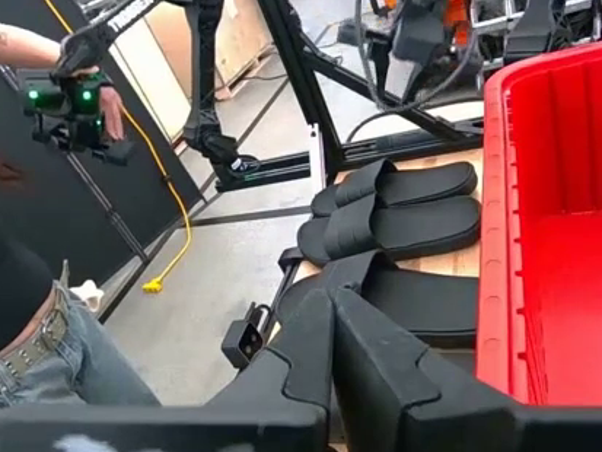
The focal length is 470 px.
Q: Estimate the distance from the camera to the spot at (x=483, y=6). A rough figure will do. Tell me briefly.
A: It's roughly 2.3 m from the lens.
Q: Find the depth of the spot at (x=10, y=196). A rough figure will do. Tell me briefly.
A: 2.1 m.
Q: Give an estimate of the distance between the spot at (x=79, y=216) and the spot at (x=483, y=6). A rough figure will do. Tell me briefly.
A: The distance is about 2.2 m.
Q: How far do you reckon the spot at (x=295, y=359) is from the spot at (x=346, y=150)? A rough figure will do. Tell me briefly.
A: Somewhere around 0.9 m.
Q: Okay, the spot at (x=346, y=150) versus the spot at (x=438, y=314): which one's closer to the camera? Tell me briefly.
A: Closer: the spot at (x=438, y=314)
Q: closer one? the spot at (x=204, y=280) / the spot at (x=295, y=359)
Tell me briefly.
A: The spot at (x=295, y=359) is closest.
Q: What distance separates the spot at (x=79, y=216) from the camera? A rough figure will do. Tell me briefly.
A: It's about 2.4 m away.
Q: If you stretched a string from the spot at (x=438, y=314) straight to the spot at (x=204, y=280), how long would it be? A rough figure will do. Tell me briefly.
A: 1.8 m or so.
